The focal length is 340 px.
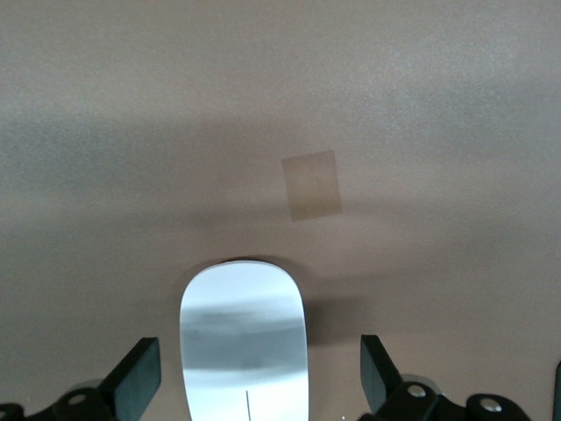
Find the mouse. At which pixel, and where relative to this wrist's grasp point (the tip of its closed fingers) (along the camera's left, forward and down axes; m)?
[244,343], offset (0.008, 0.000, 0.000)

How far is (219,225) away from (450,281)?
120 mm

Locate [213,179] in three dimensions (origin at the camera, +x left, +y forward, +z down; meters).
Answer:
(0.032, 0.154, -0.016)

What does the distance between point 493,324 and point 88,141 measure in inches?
8.71

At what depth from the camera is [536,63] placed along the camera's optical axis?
0.147 m

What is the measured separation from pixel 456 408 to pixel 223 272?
0.103m

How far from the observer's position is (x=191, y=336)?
0.163 metres

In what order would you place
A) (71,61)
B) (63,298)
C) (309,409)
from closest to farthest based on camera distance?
(71,61) < (63,298) < (309,409)

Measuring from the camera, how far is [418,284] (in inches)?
6.82

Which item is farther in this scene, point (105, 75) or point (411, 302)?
point (411, 302)

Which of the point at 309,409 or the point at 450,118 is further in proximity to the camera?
the point at 309,409

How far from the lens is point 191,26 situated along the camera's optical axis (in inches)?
5.37

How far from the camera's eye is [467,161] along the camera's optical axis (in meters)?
0.157

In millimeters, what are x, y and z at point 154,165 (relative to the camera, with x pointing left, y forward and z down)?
(57, 151, -22)

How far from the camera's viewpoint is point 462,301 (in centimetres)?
17.7

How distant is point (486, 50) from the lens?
5.68 inches

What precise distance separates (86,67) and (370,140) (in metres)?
0.124

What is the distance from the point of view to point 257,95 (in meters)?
0.145
